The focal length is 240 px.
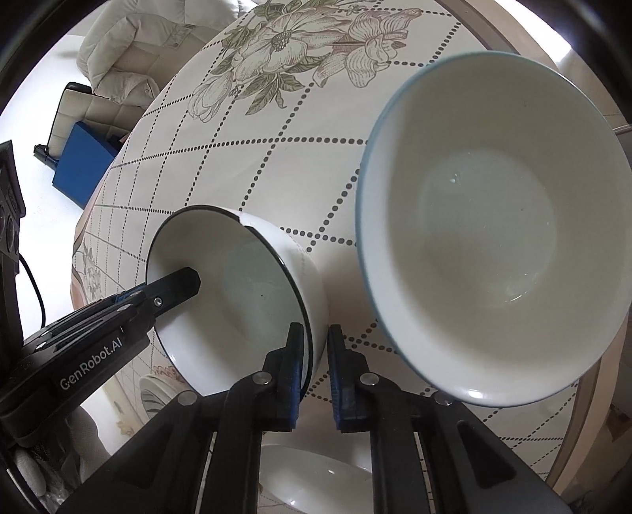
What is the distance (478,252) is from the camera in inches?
4.15

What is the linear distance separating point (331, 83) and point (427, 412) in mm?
170

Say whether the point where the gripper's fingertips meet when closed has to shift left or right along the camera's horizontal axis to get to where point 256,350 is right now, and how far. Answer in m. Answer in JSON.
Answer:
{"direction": "left", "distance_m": 0.041}

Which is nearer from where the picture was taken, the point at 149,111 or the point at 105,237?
the point at 149,111

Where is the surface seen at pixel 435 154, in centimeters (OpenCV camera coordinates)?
(6.1, -5.7, 10.1)

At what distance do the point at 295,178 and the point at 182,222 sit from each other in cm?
7.0

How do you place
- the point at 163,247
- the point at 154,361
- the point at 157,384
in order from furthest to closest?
the point at 154,361 → the point at 157,384 → the point at 163,247

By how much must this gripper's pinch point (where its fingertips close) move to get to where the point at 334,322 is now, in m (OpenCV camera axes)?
(0.011, -0.004, 0.016)

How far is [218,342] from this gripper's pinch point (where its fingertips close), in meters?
0.072

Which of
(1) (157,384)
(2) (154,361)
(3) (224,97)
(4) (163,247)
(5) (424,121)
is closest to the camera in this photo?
(5) (424,121)

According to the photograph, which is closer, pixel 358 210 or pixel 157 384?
pixel 358 210

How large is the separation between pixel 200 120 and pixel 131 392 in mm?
563

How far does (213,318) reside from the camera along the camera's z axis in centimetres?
15.7

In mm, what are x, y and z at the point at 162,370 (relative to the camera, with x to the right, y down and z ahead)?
(-200, 134, 255)

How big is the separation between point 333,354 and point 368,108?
12.8 cm

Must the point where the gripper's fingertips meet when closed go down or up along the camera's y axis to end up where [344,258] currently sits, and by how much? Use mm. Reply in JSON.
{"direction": "up", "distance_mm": 42}

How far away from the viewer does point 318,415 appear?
0.534ft

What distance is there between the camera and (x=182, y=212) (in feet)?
0.341

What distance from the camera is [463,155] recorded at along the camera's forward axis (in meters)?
0.099

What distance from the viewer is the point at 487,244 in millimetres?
102

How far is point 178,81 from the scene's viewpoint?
0.542 feet

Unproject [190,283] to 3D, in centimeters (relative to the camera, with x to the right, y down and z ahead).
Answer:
(-7.9, 1.0, 14.2)

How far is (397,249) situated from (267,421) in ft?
0.219

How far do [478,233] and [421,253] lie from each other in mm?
34

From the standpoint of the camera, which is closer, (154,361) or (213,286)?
(213,286)

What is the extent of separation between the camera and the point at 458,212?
10.6cm

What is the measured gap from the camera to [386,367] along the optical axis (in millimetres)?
137
